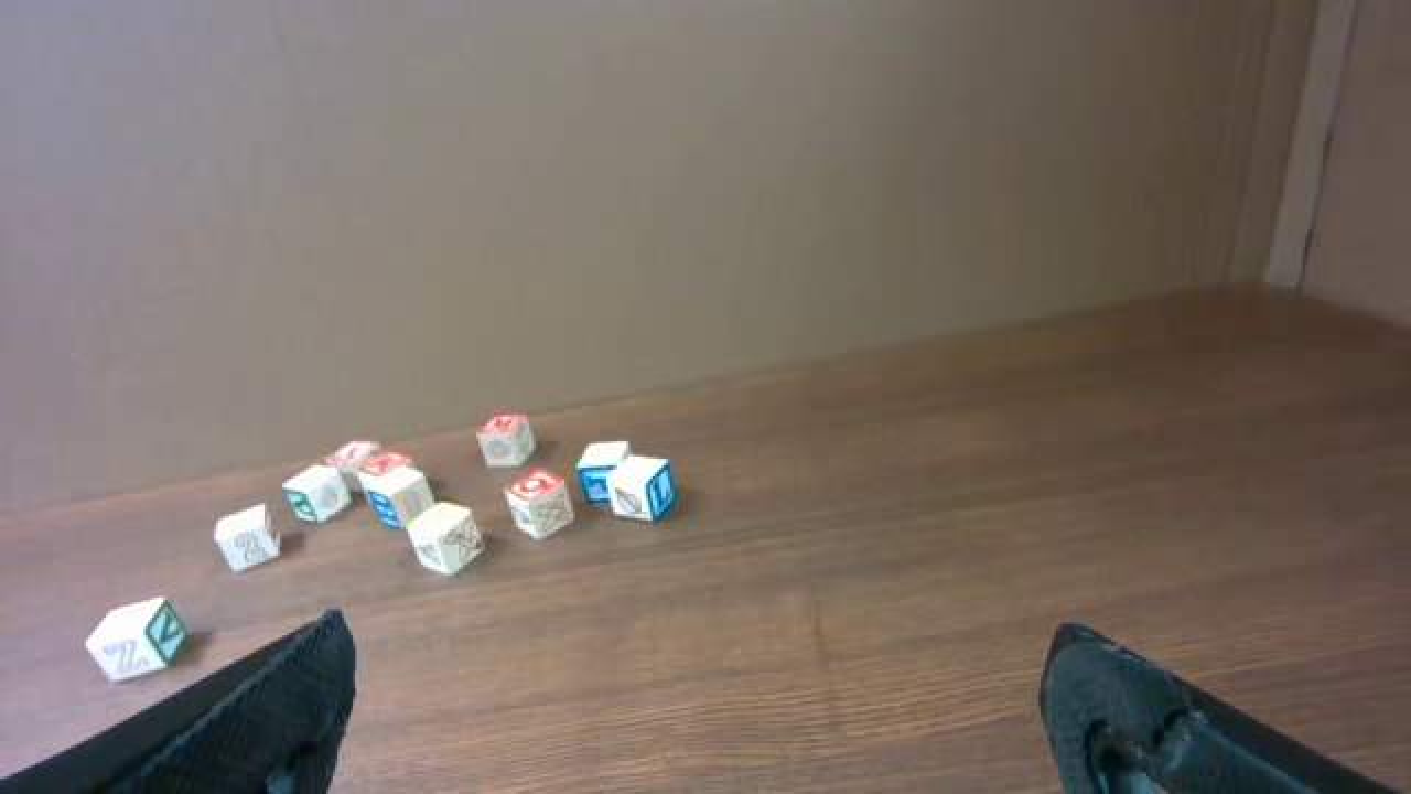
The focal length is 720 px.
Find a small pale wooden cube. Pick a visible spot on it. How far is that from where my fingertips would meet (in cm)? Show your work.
Where the fingertips would meet: at (697, 657), depth ≈ 9.5 cm
Small pale wooden cube: at (135, 642), depth ≈ 39.5 cm
Ahead = object depth − fingertip depth = 39.5 − 9.5 = 30.0 cm
Right of the fingertips ≈ -31.4 cm
Down from the fingertips ≈ 10.4 cm
Straight-line distance = √(ahead² + right² + down²) = √(30.0² + (-31.4)² + 10.4²) = 44.7 cm
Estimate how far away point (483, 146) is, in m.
0.542
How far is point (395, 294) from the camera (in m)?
0.585
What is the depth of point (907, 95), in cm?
55.0
